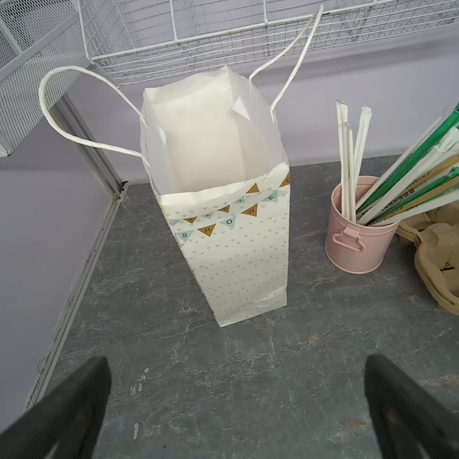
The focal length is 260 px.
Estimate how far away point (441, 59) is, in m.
0.465
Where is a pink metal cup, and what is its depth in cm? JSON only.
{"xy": [357, 244], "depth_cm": 36.4}
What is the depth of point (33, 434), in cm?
6.2
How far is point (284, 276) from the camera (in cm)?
33.7
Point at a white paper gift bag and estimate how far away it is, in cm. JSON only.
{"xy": [215, 161], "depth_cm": 43.7}
